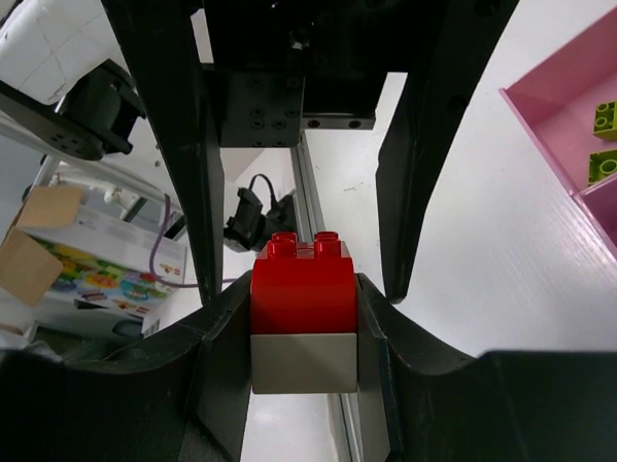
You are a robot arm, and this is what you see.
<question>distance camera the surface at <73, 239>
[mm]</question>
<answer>The depth is 835 mm.</answer>
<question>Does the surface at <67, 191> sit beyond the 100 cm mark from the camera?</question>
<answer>Nope</answer>
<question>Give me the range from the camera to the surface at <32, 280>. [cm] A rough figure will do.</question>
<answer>83 cm from the camera.</answer>
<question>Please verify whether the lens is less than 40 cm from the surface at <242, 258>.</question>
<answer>Nope</answer>
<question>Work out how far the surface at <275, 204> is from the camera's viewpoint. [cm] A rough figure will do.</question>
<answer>The depth is 75 cm.</answer>
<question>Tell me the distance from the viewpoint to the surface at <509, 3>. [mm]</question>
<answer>The depth is 116 mm.</answer>
